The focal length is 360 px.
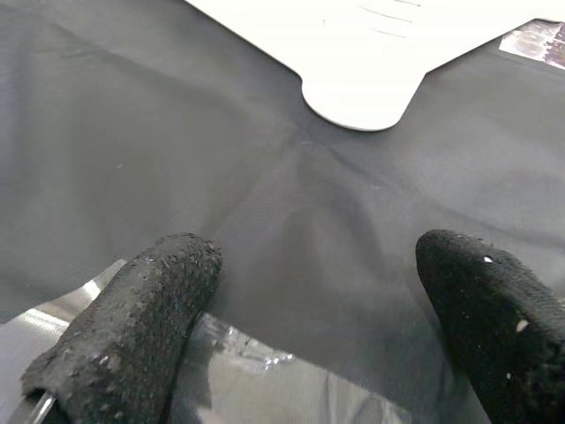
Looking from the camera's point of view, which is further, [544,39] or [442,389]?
[544,39]

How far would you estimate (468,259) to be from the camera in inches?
3.08

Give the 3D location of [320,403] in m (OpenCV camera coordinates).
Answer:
(0.009, 0.047, 0.089)

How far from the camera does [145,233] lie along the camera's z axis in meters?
0.118

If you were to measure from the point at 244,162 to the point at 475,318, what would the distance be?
9.7 cm

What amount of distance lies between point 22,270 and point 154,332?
0.069m

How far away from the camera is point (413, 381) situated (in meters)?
0.094

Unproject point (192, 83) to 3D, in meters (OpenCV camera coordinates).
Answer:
(-0.044, -0.061, 0.170)

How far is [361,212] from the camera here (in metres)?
0.131

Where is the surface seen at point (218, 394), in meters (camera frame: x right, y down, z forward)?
(-0.016, 0.044, 0.087)

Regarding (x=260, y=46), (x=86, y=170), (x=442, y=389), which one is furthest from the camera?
(x=260, y=46)

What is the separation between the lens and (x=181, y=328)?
76mm

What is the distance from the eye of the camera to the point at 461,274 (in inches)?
3.12

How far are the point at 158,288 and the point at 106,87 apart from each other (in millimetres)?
133

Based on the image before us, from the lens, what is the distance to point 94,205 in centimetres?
12.3

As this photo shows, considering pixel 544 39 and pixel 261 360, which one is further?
pixel 544 39

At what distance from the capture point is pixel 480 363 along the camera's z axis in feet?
0.232

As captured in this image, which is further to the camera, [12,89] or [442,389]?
[12,89]

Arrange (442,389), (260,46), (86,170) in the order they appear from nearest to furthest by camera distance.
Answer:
(442,389), (86,170), (260,46)

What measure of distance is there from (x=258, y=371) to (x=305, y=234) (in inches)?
1.84

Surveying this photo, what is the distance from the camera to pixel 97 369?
0.174 feet

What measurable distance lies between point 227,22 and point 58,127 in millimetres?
106
